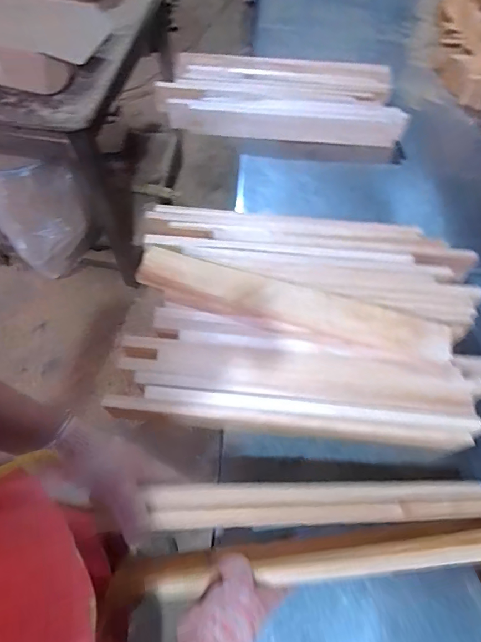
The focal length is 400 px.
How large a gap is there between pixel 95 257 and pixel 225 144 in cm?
91.4

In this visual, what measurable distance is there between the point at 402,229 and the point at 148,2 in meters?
1.08

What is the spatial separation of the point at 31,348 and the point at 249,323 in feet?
3.90

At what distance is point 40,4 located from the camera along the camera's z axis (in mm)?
1064

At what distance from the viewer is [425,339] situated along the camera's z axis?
629 mm

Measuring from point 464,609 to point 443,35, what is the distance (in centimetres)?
140.4

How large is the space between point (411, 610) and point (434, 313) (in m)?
0.43

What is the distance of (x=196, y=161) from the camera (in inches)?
82.11

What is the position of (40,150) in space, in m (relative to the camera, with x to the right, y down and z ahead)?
(-0.552, -0.471, 1.110)

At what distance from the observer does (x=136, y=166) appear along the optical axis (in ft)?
5.66

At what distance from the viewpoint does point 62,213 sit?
3.985 ft

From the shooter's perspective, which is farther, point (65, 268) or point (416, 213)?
point (65, 268)

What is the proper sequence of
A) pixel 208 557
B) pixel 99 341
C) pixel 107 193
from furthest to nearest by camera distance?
pixel 99 341 > pixel 107 193 > pixel 208 557

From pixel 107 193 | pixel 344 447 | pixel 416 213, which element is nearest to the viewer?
pixel 344 447

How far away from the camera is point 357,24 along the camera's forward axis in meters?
1.33

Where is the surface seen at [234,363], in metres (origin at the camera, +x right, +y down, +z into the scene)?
(-0.009, 0.066, 0.615)

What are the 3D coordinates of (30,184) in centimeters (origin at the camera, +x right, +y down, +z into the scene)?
(-61.7, -40.0, 118.0)

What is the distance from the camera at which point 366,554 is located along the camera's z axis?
482mm

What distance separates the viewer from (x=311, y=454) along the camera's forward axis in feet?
2.02

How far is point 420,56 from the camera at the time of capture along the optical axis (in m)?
1.23

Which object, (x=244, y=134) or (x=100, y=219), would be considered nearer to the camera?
(x=244, y=134)

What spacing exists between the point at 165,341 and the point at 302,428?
247 mm

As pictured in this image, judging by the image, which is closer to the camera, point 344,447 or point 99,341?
point 344,447
